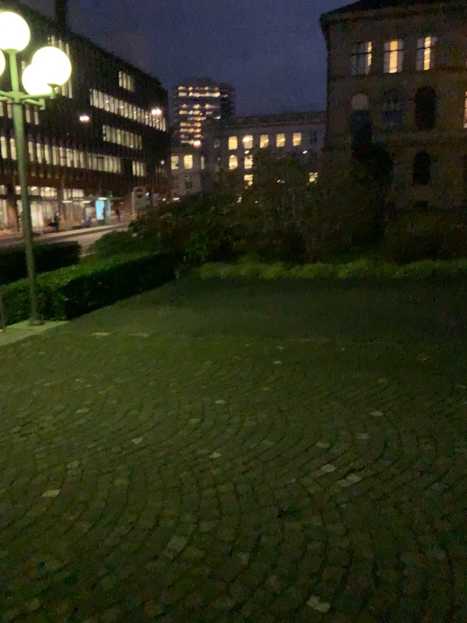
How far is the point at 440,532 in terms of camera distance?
246 cm

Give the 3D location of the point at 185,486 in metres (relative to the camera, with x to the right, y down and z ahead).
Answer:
(-0.27, 1.04, 2.97)

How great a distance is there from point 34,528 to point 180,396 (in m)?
1.87

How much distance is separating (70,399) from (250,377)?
1598 millimetres

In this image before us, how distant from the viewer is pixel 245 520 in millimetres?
2623

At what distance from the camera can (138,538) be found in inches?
99.2

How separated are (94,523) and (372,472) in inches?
62.1

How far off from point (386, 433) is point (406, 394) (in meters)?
0.80

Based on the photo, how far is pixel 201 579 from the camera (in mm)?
2203

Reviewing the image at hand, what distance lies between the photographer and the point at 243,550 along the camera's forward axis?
239 cm

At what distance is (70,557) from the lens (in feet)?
7.84

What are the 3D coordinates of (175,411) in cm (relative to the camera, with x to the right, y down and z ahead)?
(-45, 84, 407)

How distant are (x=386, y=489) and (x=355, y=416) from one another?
1.03 meters

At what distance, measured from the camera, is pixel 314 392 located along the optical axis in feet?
14.4

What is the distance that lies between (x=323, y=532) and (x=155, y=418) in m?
1.79

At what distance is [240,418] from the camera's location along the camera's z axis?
12.7ft

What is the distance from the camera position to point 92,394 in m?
4.52

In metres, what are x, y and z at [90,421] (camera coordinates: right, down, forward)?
(-1.08, 0.89, 3.95)
